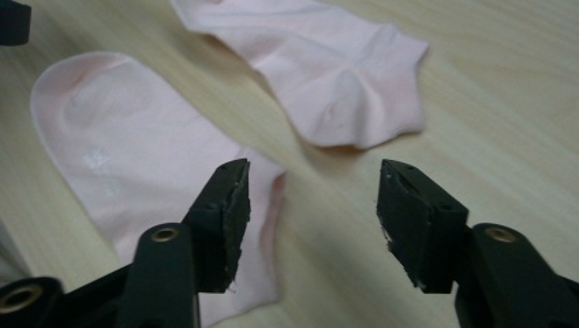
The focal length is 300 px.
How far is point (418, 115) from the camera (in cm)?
15.4
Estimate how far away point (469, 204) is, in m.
0.14
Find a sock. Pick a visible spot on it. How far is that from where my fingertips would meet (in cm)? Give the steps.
Where the fingertips would meet: at (312, 181), depth: about 11.2 cm
Sock: at (137, 151), depth: about 16.4 cm
Forward = object depth - fingertip depth = 16.4 - 11.2 = 5.2 cm
Right of the fingertips: about -9.3 cm
Down from the fingertips: about -1.4 cm
Total distance = sqrt(forward^2 + right^2 + down^2) = sqrt(5.2^2 + (-9.3)^2 + (-1.4)^2) = 10.7 cm
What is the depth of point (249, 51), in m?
0.17
